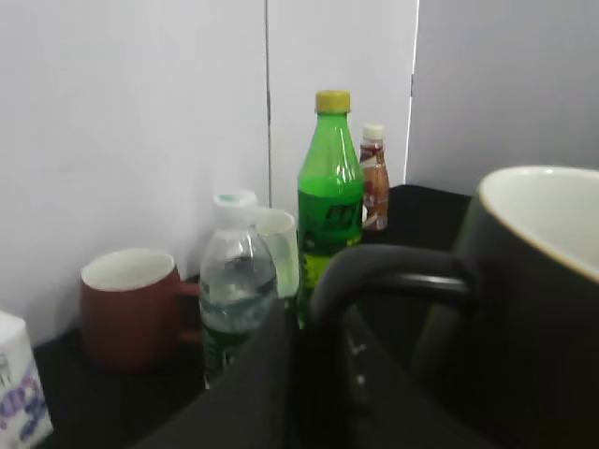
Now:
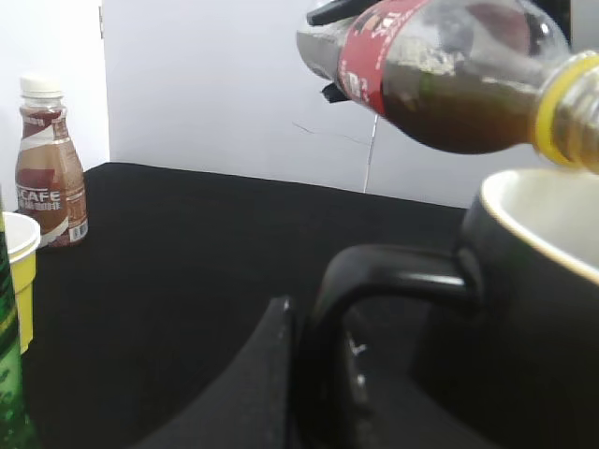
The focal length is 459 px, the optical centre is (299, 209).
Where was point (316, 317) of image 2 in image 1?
on the gripper
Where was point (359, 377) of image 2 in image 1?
on the gripper
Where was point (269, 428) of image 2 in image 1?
on the gripper
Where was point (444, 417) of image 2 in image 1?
on the gripper
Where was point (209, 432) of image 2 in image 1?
on the gripper
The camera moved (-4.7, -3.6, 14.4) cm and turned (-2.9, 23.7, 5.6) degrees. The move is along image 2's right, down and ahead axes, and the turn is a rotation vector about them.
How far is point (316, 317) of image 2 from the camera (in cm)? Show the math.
In image 1: it moves with the camera, so can't triangulate
Estimated depth ≈ 8.9 cm
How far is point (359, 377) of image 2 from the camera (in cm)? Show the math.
In image 1: it moves with the camera, so can't triangulate
Estimated depth ≈ 8.0 cm
